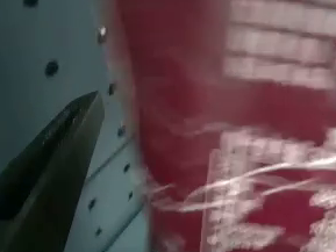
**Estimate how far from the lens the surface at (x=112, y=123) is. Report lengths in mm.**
~178 mm.

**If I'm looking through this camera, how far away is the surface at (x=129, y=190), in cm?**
~21.2 cm.

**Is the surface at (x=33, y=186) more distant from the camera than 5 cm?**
Yep.

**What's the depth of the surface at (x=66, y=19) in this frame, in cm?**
~13.5 cm.

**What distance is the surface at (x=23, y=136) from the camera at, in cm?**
~13.9 cm.

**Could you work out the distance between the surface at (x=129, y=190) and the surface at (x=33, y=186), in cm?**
~12.1 cm.

